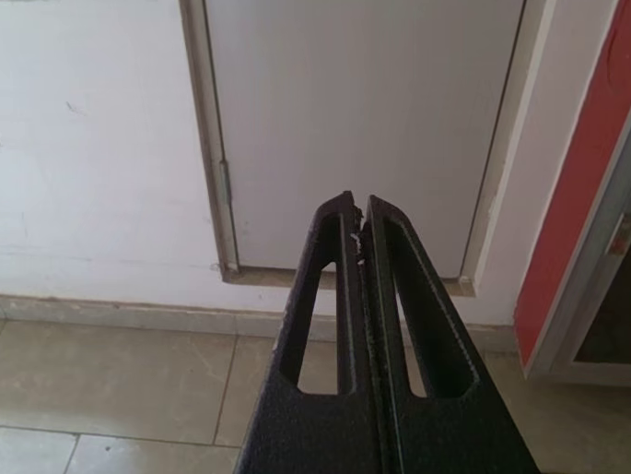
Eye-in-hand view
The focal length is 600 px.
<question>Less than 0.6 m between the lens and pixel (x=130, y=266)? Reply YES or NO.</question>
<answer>NO</answer>
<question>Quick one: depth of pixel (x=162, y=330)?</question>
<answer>1.47 m</answer>
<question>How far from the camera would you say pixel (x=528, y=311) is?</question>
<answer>1.21 m</answer>
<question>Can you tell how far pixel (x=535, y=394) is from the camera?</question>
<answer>1.34 m</answer>
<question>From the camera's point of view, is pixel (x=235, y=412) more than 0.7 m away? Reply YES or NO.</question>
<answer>YES</answer>
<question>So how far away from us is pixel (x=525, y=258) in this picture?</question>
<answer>1.22 m</answer>
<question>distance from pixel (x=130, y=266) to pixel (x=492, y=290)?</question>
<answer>0.80 m</answer>
